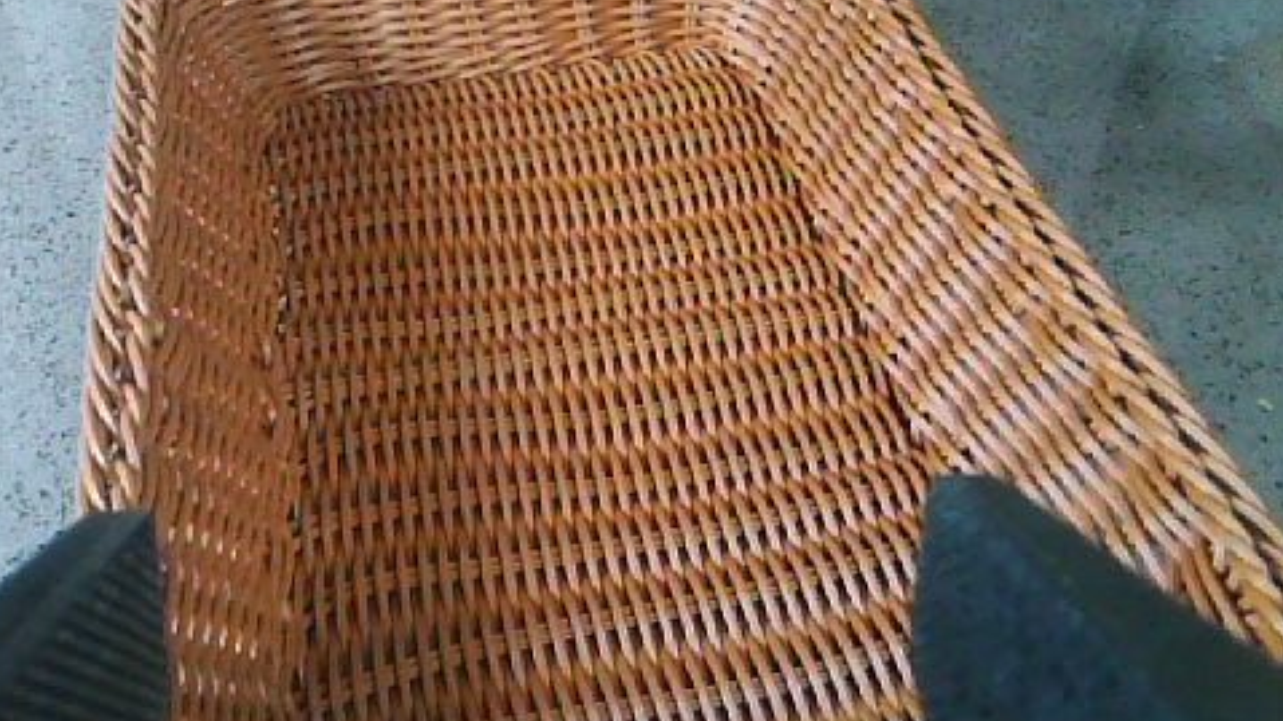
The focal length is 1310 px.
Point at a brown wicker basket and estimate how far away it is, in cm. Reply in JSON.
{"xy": [579, 253], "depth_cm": 40.5}
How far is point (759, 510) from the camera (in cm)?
33.4
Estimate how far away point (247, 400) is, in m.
0.347
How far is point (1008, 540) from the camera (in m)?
0.096
